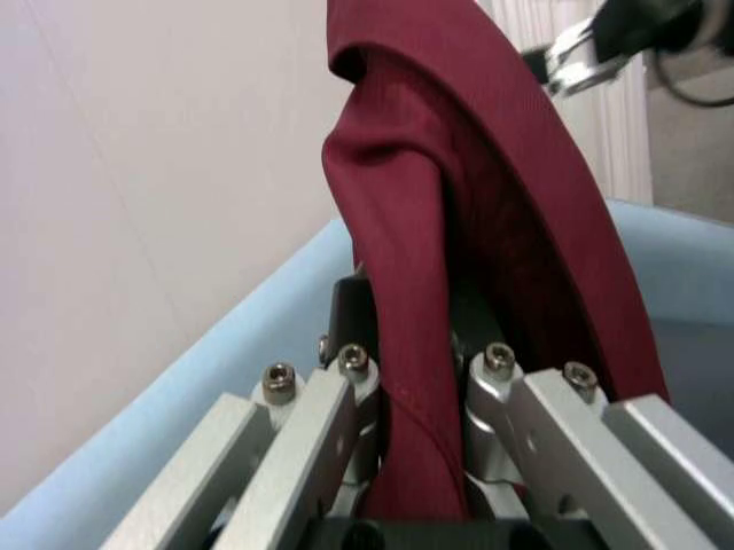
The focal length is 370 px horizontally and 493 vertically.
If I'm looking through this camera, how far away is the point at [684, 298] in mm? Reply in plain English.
Somewhere near 659 millimetres.
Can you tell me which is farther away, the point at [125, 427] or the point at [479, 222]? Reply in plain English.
Probably the point at [125, 427].
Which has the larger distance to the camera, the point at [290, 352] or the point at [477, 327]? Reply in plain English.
The farther one is the point at [290, 352].
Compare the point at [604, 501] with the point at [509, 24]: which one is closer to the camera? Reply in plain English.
The point at [604, 501] is in front.
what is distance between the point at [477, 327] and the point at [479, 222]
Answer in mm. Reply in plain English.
Somewhere around 30 millimetres.
